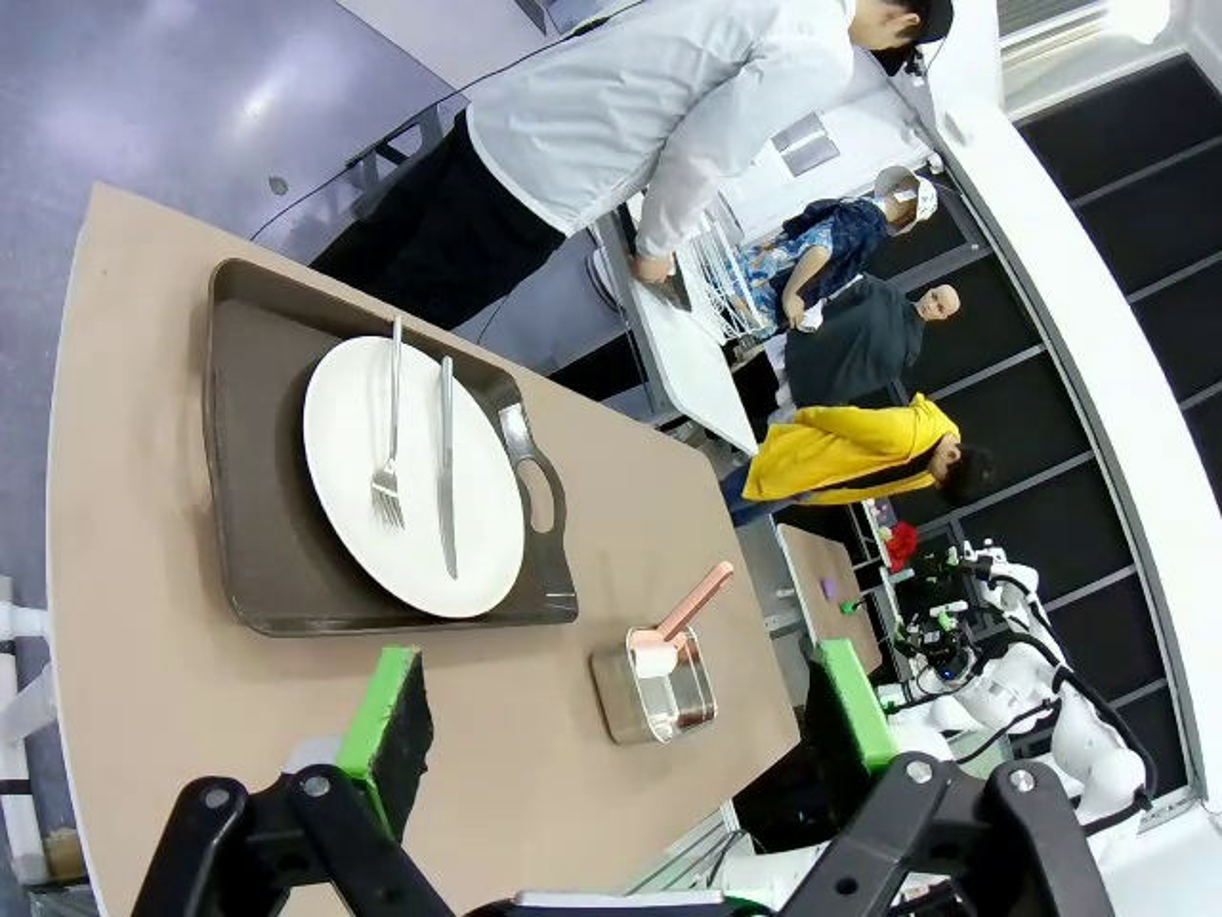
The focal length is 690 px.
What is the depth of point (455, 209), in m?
1.05
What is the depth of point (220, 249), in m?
0.48
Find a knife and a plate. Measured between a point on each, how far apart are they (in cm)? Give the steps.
Knife: at (447, 363), depth ≈ 64.5 cm
Plate: at (350, 383), depth ≈ 53.2 cm
Gap in the image plane ≈ 6.3 cm
Depth gap = 64.5 - 53.2 = 11.3 cm
Distance = √(gap in the image plane² + depth gap²) = √(6.3² + 11.3²) = 12.9 cm
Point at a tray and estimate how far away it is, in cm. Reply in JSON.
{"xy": [294, 583], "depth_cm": 43.5}
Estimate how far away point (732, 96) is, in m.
0.92
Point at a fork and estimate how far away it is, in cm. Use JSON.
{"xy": [384, 486], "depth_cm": 53.2}
